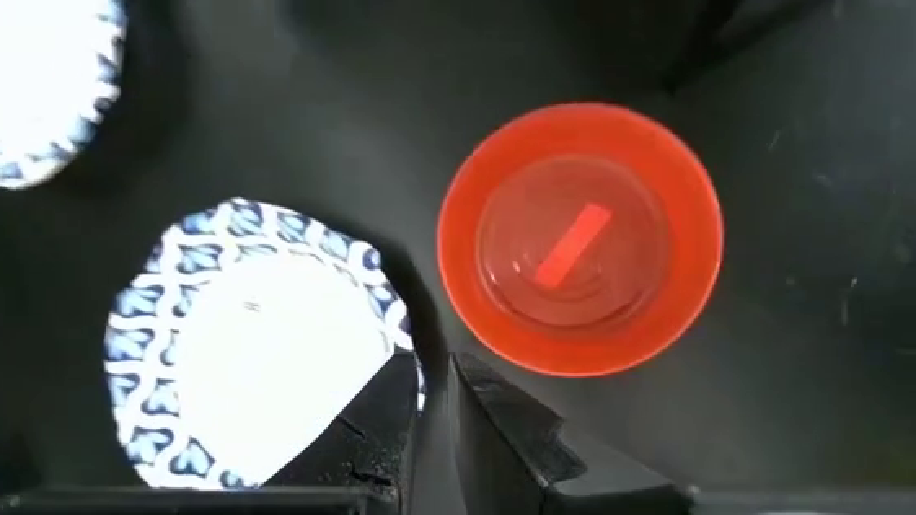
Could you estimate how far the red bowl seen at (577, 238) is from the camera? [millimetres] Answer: 265 millimetres or so.
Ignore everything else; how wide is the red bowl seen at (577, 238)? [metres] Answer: It measures about 0.12 metres.
